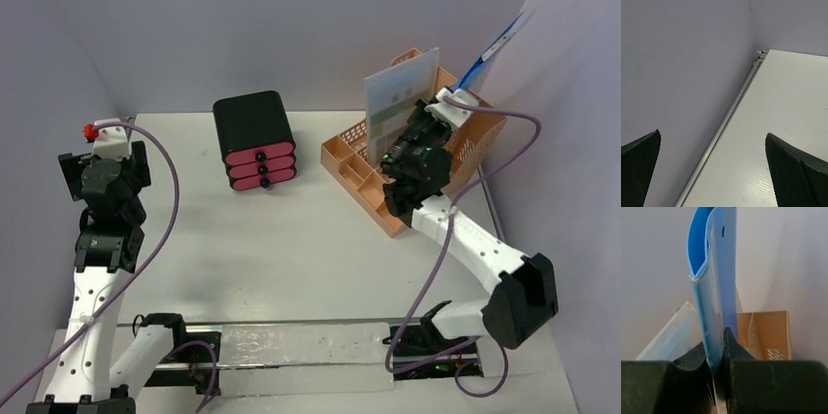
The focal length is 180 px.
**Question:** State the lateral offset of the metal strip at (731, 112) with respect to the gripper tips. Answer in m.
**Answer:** 0.04 meters to the right

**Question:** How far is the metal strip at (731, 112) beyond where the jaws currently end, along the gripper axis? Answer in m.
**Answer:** 0.28 meters

